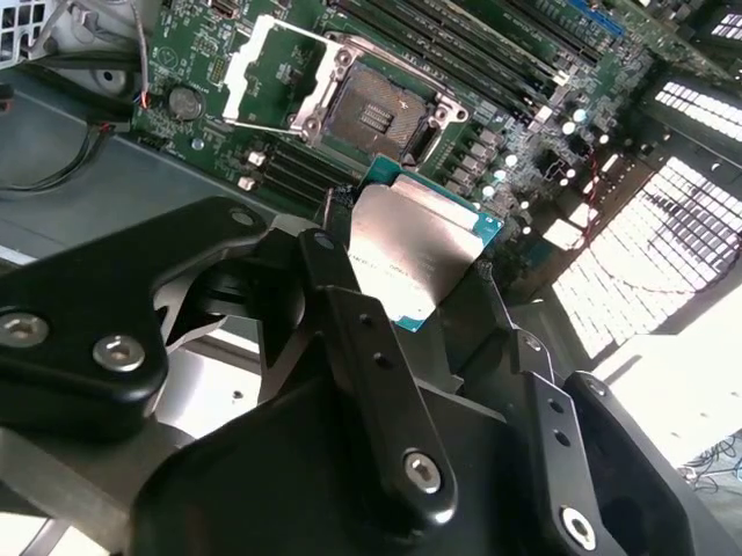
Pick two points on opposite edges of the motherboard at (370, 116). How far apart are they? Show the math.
Actual size: about 31.9 cm
Edges: (135, 116), (616, 116)
Apparent size = 616 - 135 = 481 px
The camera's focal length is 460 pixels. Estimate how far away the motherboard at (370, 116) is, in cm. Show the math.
Distance from the camera = focal length * actual size / apparent size = 460 * 31.9 / 481 = 30.5 cm
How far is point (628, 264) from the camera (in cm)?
27.4
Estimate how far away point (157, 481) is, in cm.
5.5
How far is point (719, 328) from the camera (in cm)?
20.6
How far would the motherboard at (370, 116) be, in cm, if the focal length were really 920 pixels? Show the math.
Distance from the camera = focal length * actual size / apparent size = 920 * 31.9 / 481 = 61.0 cm
